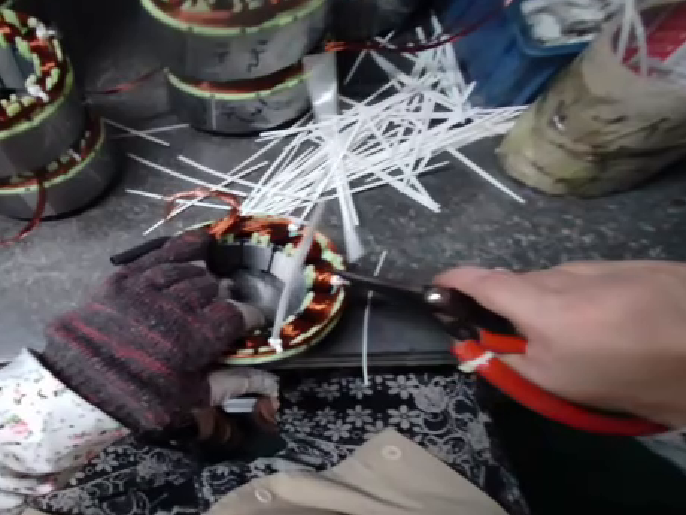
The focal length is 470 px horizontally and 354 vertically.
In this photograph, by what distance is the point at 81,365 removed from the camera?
0.185 m

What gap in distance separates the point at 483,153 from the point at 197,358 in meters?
0.296

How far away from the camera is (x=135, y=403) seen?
0.184 m

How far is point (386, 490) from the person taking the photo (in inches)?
14.95

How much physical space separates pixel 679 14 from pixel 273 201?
222 millimetres

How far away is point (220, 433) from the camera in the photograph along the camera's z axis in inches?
28.27

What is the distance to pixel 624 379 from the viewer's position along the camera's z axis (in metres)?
0.249

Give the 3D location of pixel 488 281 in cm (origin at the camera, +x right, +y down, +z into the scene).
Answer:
(6.2, 1.8, 27.0)

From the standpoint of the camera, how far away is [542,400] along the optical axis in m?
0.256

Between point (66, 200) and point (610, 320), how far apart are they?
314 millimetres

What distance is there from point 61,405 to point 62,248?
0.192m

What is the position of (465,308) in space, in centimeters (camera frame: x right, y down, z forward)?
(5.5, 3.5, 27.2)

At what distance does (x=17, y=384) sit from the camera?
16.9 centimetres

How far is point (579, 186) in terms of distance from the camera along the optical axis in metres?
0.390

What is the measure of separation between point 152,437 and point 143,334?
37.4 cm

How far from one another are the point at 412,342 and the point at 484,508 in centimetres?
20.1

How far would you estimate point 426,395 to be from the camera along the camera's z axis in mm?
442

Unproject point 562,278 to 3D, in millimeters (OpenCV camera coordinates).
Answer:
(89, 17, 270)
